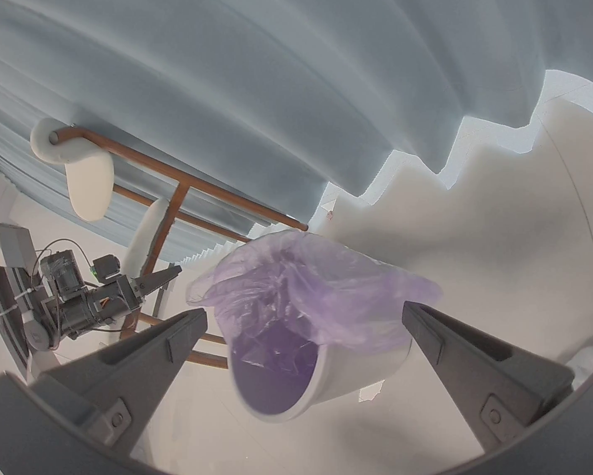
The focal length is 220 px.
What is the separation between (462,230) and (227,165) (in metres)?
0.511

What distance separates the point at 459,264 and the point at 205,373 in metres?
1.184

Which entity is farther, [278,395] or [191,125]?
[191,125]

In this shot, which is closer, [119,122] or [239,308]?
[239,308]

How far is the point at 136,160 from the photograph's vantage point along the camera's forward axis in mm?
406

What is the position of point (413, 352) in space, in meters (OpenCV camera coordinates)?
(0.191, 0.199, 0.317)

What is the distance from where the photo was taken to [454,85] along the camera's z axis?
0.248 m

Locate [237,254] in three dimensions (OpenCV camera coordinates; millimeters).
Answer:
(-87, 25, 313)

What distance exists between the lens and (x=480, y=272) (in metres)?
0.263

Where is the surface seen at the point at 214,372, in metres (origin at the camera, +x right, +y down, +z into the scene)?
(-0.381, 0.633, 0.901)

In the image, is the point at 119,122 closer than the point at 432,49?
No

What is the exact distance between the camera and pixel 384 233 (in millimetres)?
441

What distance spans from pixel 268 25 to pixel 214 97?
0.146 m

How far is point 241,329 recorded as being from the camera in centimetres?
30.5

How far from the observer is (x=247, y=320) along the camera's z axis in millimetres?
296

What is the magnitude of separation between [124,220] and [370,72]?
157.8cm

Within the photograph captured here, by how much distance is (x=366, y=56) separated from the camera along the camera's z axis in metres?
0.194

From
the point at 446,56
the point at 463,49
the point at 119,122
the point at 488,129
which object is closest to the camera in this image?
the point at 463,49

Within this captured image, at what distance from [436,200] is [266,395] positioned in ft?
1.379

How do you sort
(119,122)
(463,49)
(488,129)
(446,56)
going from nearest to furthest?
(463,49) → (446,56) → (488,129) → (119,122)

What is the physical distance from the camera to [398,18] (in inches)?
6.78

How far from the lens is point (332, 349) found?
0.629 ft

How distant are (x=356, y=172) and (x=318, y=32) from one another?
0.312m
